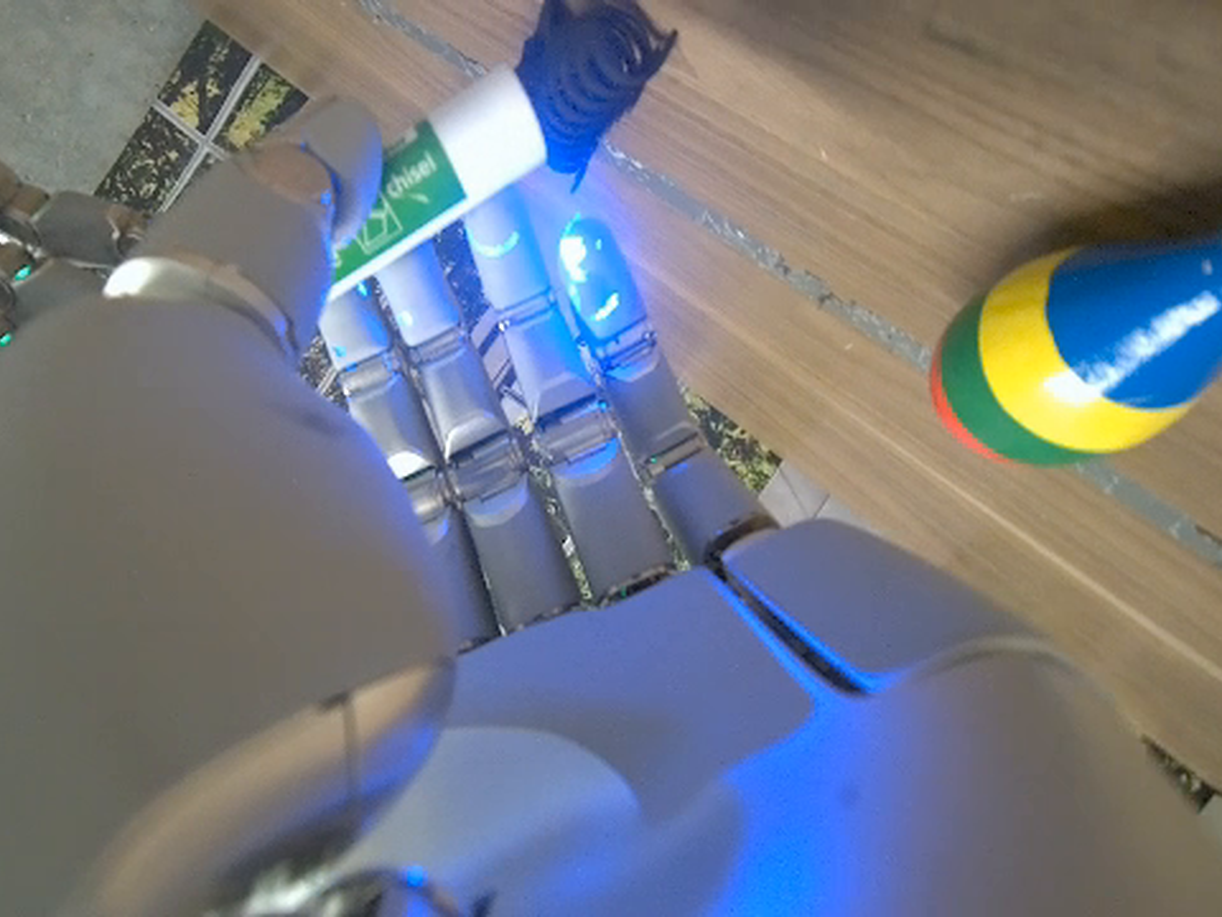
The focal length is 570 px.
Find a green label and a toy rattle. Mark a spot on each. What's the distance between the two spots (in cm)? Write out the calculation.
Green label: at (441, 171), depth ~ 12.4 cm
Toy rattle: at (1090, 345), depth ~ 14.3 cm
Offset across the image ~ 16.3 cm
Depth offset = 14.3 - 12.4 = 1.9 cm
Total distance = sqrt(offset across the image**2 + depth offset**2) = sqrt(16.3**2 + 1.9**2) = 16.4 cm
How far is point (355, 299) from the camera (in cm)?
14.0
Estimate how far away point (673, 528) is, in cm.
12.2
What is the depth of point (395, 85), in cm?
46.0
